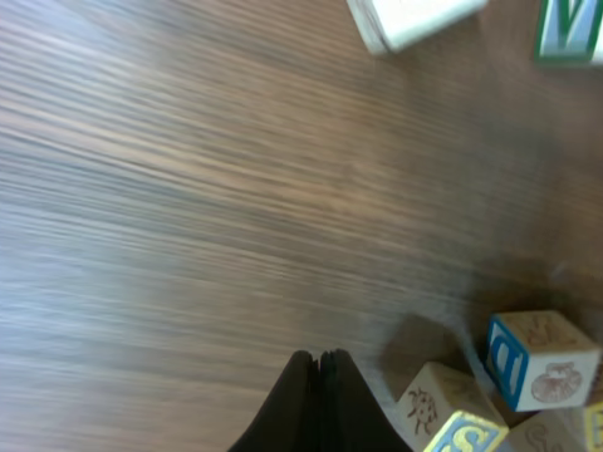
Operator: The point at (179, 57) vs the point at (511, 207): is the first one farther from the camera? True or false?
Robot: false
Operator: Depth check: is the point at (44, 388) in front of the point at (398, 112) from the camera's point of view? True or false?
Robot: false
Operator: If you measured straight from the point at (282, 147) to the point at (516, 318) with a ruler, what would you get? Answer in cm.
Robot: 12.5 centimeters
Operator: Of the point at (43, 73) and the point at (516, 318), which lies nearer to the camera?
Robot: the point at (43, 73)
